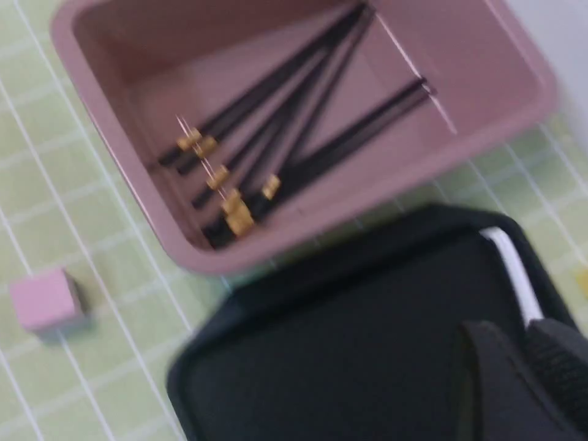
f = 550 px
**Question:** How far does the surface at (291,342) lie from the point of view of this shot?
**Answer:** about 41.5 cm

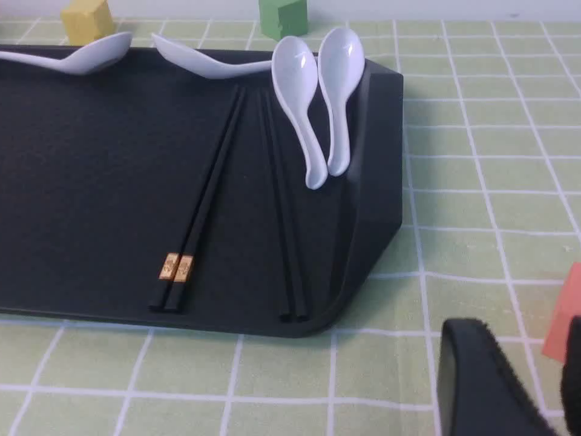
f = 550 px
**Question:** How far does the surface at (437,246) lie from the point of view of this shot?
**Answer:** about 32.7 cm

